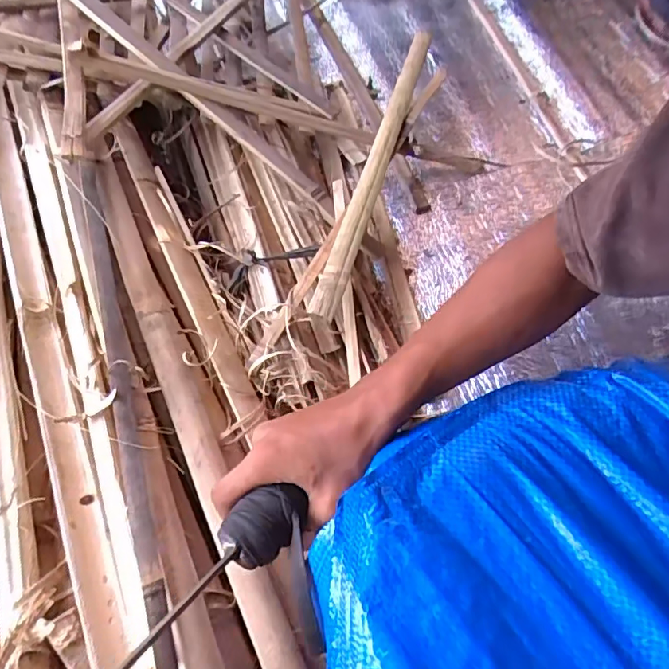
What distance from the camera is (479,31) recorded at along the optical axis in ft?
2.640

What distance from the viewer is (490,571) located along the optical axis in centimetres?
28.9

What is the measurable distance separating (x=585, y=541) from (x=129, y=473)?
1.076 feet

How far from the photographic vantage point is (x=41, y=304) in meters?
0.480

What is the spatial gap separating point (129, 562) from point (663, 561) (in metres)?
0.376

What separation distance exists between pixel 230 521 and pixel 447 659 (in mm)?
146

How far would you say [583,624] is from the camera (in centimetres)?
27.9

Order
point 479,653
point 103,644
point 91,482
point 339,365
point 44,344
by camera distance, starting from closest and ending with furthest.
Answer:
point 479,653 < point 103,644 < point 91,482 < point 44,344 < point 339,365

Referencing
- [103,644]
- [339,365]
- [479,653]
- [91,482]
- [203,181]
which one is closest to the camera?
[479,653]

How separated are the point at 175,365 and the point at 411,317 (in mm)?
269

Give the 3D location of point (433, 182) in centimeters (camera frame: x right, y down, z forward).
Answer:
(13.0, -20.0, 67.0)

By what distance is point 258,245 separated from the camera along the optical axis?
56.9 centimetres

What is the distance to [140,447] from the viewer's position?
0.416 metres

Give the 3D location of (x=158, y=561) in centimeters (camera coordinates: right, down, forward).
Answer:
(-13.3, 17.1, 38.5)

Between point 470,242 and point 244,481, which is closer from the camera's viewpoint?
point 244,481

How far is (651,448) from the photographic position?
0.352m

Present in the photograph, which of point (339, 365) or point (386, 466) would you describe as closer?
point (386, 466)

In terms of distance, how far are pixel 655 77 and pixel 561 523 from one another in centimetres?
75.6

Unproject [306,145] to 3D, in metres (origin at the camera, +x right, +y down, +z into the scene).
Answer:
(-0.039, -0.260, 0.699)

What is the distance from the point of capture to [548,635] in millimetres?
277

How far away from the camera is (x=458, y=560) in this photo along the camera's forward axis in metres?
0.289

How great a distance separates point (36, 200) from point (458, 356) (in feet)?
1.511

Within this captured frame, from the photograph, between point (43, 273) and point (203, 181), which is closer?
point (43, 273)
